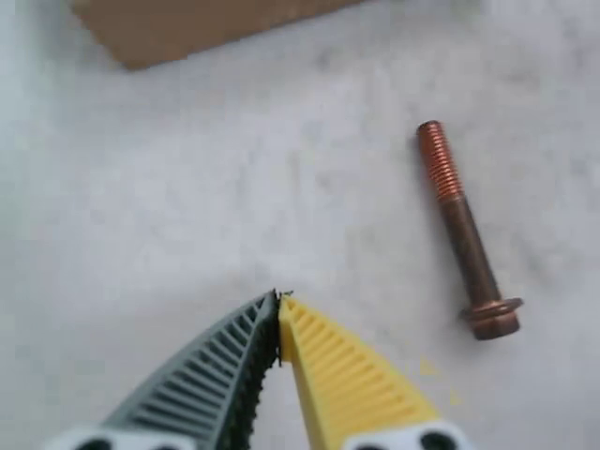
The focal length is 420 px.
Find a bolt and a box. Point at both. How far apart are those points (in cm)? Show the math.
Bolt: pixel (469, 230), depth: about 14.4 cm
Box: pixel (188, 22), depth: about 14.3 cm
Gap in the image plane: about 11.8 cm
Depth gap = 14.4 - 14.3 = 0.1 cm
Straight-line distance = sqrt(gap in the image plane^2 + depth gap^2) = sqrt(11.8^2 + 0.1^2) = 11.8 cm
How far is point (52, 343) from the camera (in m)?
0.149
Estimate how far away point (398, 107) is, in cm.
16.1
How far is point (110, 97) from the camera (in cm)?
16.4
